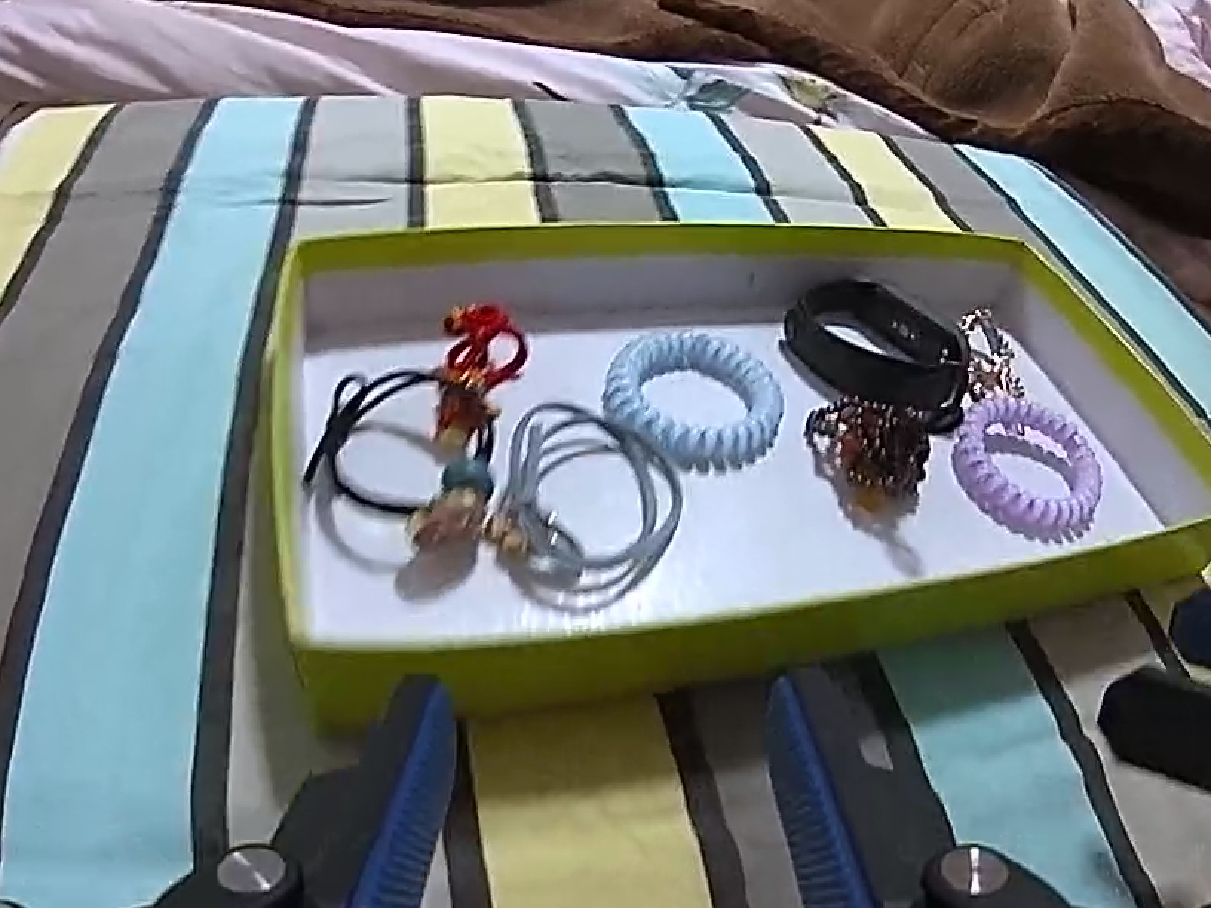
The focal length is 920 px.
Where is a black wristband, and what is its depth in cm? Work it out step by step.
Location: (920, 380)
Endpoints: (788, 313), (965, 378)
Size in the image = sqrt((965 - 788)**2 + (378 - 313)**2) = 189 px
True size ~ 6.3 cm
Distance from the camera = focal length * true size / size in the image = 920 * 6.3 / 189 = 30.7 cm
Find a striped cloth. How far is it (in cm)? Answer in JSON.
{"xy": [6, 660], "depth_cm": 17.7}
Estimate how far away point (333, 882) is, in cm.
7.7
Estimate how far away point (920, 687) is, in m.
0.214
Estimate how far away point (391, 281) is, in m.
0.276
